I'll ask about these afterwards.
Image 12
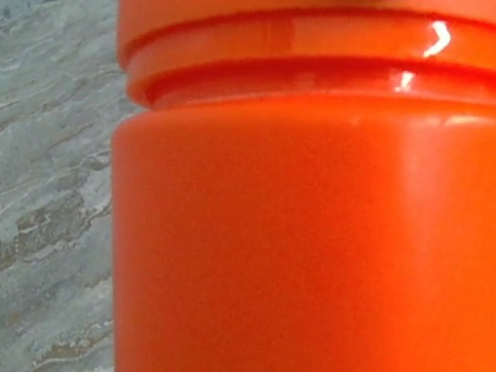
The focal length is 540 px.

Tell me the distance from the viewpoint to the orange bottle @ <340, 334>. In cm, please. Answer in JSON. {"value_cm": 4.5}
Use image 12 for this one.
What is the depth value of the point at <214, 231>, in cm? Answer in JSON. {"value_cm": 4.8}
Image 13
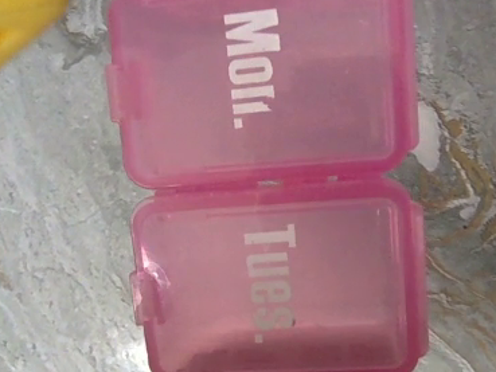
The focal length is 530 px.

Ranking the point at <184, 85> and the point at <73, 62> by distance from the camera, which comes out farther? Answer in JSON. {"value": "point at <73, 62>"}
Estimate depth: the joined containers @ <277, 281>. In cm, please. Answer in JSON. {"value_cm": 7.1}
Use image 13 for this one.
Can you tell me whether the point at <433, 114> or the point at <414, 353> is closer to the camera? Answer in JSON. {"value": "point at <414, 353>"}
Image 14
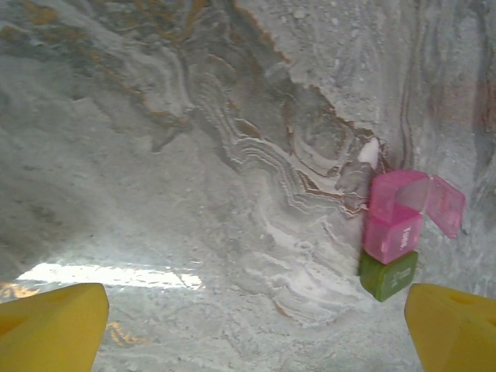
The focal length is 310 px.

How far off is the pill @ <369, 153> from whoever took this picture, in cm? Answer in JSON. {"value_cm": 19.2}
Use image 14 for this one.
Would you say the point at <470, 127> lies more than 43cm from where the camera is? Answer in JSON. {"value": false}
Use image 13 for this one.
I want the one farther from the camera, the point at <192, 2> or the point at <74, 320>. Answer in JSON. {"value": "point at <74, 320>"}
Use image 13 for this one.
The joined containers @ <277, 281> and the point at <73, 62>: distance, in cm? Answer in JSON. {"value_cm": 16.9}
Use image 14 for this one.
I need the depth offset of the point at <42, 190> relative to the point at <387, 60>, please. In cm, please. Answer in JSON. {"value_cm": -7.6}
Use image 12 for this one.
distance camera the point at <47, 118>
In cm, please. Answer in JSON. {"value_cm": 50.2}
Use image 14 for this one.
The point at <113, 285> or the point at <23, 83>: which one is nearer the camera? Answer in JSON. {"value": "point at <23, 83>"}
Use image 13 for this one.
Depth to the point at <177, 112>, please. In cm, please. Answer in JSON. {"value_cm": 7.3}
